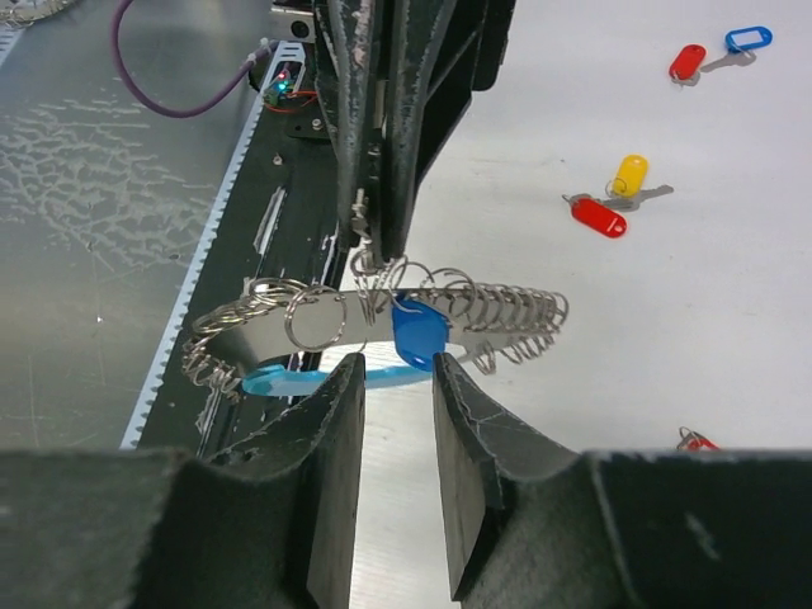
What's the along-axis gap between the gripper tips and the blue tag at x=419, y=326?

Approximately 0.7 inches.

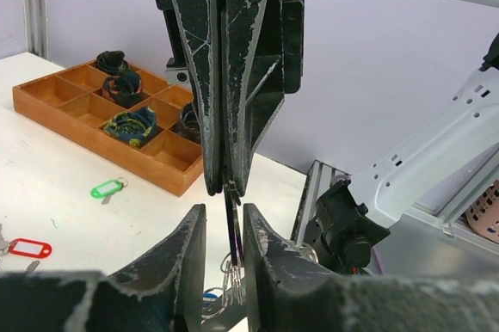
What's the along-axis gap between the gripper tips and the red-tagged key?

Approximately 4.1 inches.

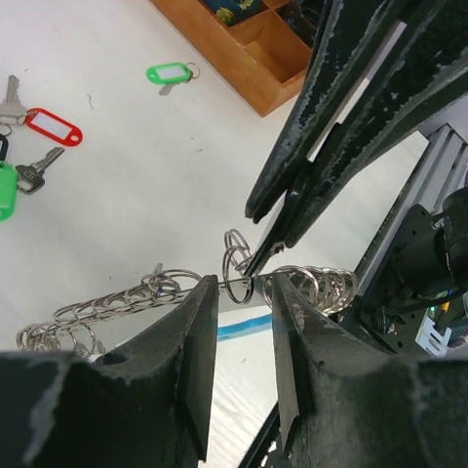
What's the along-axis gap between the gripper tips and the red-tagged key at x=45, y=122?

Approximately 8.0 inches.

